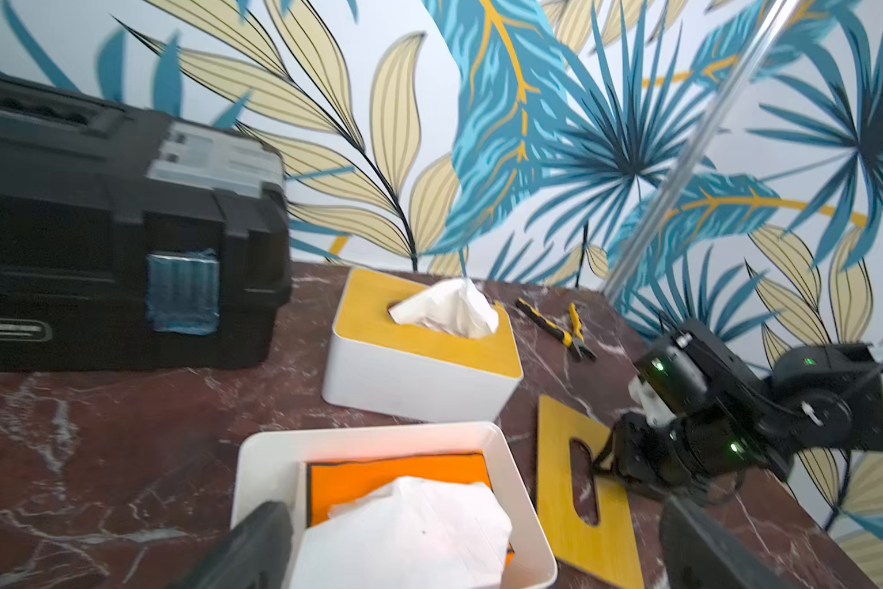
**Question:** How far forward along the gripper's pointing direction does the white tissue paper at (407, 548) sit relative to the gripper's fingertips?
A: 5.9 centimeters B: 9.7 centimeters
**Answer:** B

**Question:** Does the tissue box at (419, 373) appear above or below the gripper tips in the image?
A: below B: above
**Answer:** B

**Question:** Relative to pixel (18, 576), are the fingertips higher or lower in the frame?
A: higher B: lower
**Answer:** A

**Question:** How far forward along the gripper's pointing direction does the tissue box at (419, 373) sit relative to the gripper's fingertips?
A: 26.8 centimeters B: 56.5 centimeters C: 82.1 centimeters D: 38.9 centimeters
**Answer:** A

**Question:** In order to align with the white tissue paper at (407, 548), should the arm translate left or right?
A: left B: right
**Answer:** A

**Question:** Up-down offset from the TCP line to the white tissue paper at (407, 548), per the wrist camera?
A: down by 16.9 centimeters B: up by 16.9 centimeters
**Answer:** A

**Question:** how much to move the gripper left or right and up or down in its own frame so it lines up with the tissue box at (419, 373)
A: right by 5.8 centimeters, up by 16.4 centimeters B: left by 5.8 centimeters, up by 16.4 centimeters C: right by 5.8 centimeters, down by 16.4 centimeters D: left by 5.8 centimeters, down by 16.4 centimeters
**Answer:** D

